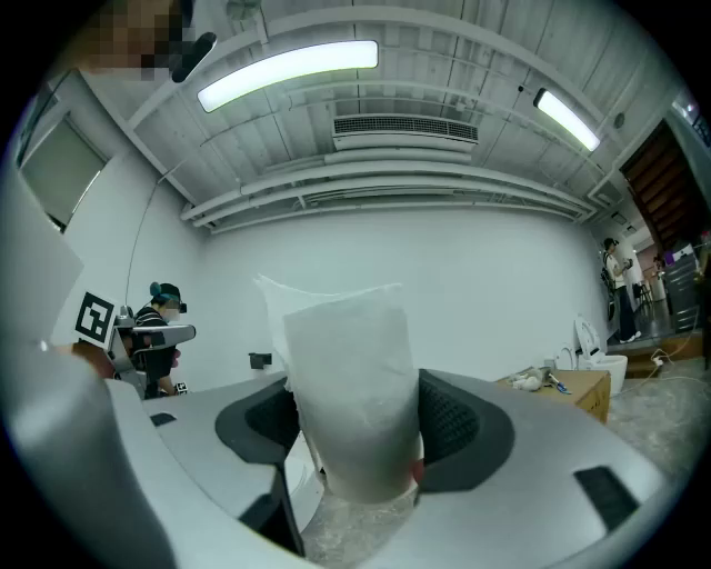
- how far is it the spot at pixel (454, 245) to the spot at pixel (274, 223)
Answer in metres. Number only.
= 1.99
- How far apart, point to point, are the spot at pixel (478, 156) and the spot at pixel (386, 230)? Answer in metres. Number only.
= 1.42
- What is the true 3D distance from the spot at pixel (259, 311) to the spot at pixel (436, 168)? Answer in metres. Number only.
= 2.10
